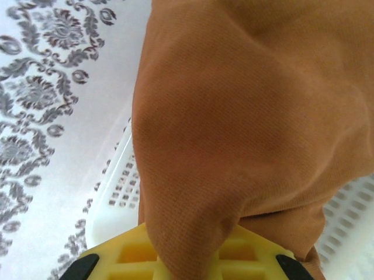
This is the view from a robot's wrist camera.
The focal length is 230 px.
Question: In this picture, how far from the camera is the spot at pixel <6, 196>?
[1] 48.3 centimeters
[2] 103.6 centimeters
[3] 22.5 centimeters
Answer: 3

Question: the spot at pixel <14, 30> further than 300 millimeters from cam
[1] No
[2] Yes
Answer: 1

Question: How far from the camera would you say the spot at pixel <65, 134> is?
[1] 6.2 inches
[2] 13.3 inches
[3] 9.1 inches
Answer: 3

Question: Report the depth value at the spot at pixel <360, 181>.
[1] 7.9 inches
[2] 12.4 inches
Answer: 1

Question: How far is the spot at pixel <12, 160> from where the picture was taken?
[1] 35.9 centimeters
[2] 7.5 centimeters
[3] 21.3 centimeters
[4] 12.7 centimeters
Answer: 3

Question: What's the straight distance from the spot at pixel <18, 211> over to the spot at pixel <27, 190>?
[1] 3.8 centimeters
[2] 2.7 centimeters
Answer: 2

